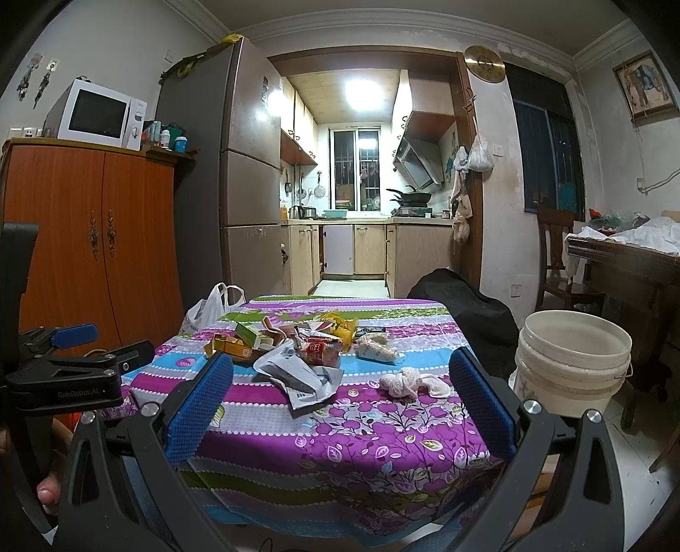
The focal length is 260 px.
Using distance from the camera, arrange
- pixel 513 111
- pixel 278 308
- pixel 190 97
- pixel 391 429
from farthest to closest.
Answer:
pixel 513 111 → pixel 190 97 → pixel 278 308 → pixel 391 429

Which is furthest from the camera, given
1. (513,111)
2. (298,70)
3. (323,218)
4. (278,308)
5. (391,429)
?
(323,218)

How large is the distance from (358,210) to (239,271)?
9.813 ft

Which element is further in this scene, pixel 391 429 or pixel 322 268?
pixel 322 268

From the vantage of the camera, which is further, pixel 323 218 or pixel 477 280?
pixel 323 218

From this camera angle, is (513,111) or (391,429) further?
(513,111)

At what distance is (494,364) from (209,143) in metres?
1.785

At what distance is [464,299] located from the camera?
1.449m

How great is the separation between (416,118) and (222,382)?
7.509 feet

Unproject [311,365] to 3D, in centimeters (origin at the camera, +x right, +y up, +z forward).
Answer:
(-4.5, -11.9, 35.4)

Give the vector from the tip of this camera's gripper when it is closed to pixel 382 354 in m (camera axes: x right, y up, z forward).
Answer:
(0.065, -0.085, 0.287)

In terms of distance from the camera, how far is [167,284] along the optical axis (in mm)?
947

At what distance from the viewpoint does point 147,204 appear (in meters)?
0.792

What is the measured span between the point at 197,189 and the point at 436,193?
226.6 centimetres

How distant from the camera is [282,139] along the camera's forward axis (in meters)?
2.325

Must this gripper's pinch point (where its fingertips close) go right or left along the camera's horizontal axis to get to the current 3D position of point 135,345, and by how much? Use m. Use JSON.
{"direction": "left", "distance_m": 0.147}

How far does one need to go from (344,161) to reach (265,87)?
8.895 feet

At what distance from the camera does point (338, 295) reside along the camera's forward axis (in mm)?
2825

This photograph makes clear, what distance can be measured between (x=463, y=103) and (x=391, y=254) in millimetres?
1425

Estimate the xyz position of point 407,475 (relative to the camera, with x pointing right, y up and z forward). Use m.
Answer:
(0.069, -0.208, 0.215)

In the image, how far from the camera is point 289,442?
246 mm

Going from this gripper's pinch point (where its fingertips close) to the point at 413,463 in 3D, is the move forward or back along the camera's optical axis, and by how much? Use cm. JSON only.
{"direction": "forward", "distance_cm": 8.7}

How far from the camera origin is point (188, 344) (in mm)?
473

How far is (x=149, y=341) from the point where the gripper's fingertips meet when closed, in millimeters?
148

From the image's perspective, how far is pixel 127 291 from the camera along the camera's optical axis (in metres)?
0.716

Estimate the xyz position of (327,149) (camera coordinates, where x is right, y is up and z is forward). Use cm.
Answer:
(-23.4, 200.0, 359.6)

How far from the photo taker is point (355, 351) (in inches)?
18.34
